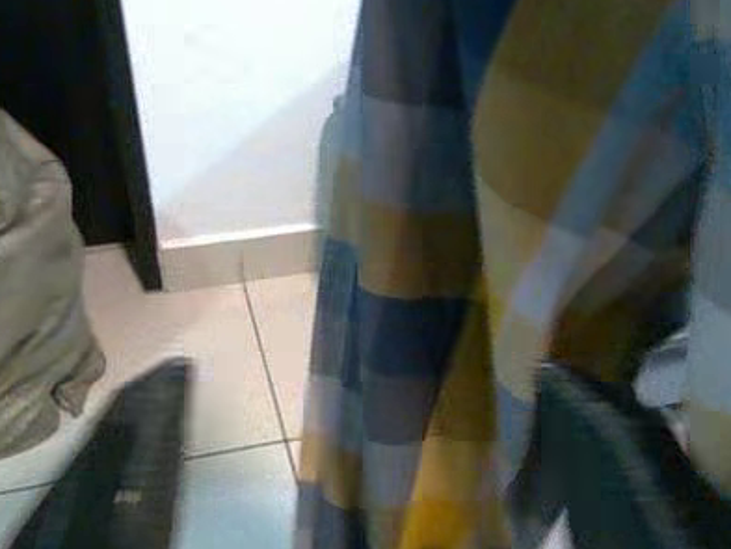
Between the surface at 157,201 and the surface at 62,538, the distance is 111 centimeters.
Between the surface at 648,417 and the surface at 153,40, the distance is 98 centimeters.
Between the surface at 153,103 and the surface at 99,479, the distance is 102 centimeters.
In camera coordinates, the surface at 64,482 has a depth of 8 centimeters.
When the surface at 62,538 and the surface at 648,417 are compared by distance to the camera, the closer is the surface at 62,538.
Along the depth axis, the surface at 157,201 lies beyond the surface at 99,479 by 105 centimeters.
